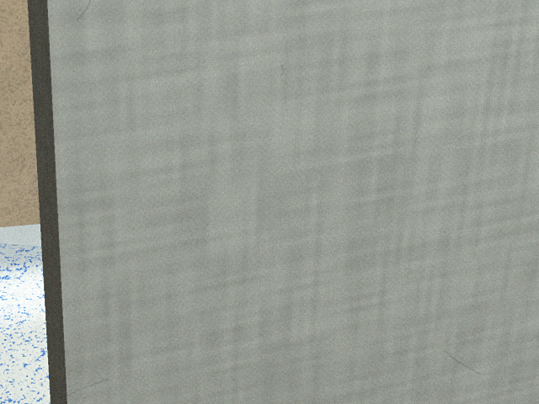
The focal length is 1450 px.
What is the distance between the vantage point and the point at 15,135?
77.8cm

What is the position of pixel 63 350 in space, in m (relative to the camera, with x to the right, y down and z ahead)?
(-0.053, 0.038, 0.373)

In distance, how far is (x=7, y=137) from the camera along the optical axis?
2.550ft

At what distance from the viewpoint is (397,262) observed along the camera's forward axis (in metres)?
0.400

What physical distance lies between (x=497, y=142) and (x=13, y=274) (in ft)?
1.396

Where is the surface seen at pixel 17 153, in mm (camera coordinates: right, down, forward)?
(-136, -26, 783)

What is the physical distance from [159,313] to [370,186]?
2.55 inches

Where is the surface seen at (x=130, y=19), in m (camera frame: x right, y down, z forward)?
(-0.032, -0.042, 0.332)

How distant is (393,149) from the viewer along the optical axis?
380 mm

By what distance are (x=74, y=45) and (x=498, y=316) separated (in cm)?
16.2

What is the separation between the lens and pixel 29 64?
758 mm

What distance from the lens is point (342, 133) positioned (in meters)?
0.371

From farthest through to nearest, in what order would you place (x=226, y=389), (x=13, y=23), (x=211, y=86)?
(x=13, y=23)
(x=226, y=389)
(x=211, y=86)

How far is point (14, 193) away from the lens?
0.796m

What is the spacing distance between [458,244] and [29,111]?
41.3 cm

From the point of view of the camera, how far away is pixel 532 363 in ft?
1.448

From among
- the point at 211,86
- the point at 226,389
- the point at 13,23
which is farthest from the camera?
the point at 13,23

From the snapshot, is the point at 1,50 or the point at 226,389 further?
the point at 1,50

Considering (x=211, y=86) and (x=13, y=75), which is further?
(x=13, y=75)

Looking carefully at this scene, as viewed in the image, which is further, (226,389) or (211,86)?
(226,389)

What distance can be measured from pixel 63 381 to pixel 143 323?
2.7 cm

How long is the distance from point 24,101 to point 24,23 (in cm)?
4.5

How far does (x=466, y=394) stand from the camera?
43.7 cm
